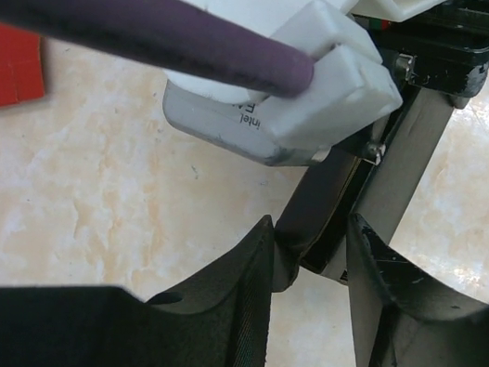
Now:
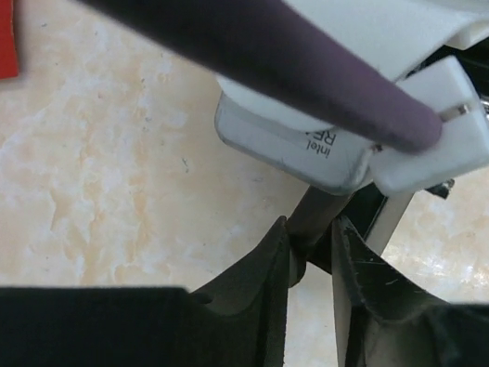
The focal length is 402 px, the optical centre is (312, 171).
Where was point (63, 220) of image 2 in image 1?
[85, 228]
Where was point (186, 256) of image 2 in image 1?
[197, 260]
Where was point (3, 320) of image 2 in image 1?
on the gripper
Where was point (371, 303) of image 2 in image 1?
on the gripper
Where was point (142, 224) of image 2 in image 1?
[156, 230]
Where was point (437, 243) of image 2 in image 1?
[444, 241]
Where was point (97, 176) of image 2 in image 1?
[115, 186]
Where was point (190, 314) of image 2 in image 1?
on the gripper
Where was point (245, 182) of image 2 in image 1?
[251, 186]
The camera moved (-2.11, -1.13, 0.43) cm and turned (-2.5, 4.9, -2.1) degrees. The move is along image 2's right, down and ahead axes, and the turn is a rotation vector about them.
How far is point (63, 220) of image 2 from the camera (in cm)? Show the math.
Match in image 1: (85, 228)
Lens distortion: small
Corrected for the turn = (85, 228) rotated by (2.5, -4.9, 2.1) degrees = (37, 203)
Shift in x = 37 - 63 = -26 px
Pixels from centre = 37 - 312 = -275 px
Depth = (focal length × move right - pixels from centre × move ahead) / shift = (402 × (-2.11) - (-275) × 0.43) / (-26) = (-848.22 - (-118.25)) / (-26) = -729.97 / (-26) = 28.1 cm
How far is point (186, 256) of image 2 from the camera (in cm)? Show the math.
Match in image 1: (197, 260)
Lens distortion: small
Corrected for the turn = (197, 260) rotated by (2.5, -4.9, 2.1) degrees = (157, 239)
Shift in x = 157 - 186 = -29 px
Pixels from centre = 157 - 312 = -155 px
Depth = (focal length × move right - pixels from centre × move ahead) / shift = (402 × (-2.11) - (-155) × 0.43) / (-29) = (-848.22 - (-66.65)) / (-29) = -781.57 / (-29) = 27.0 cm
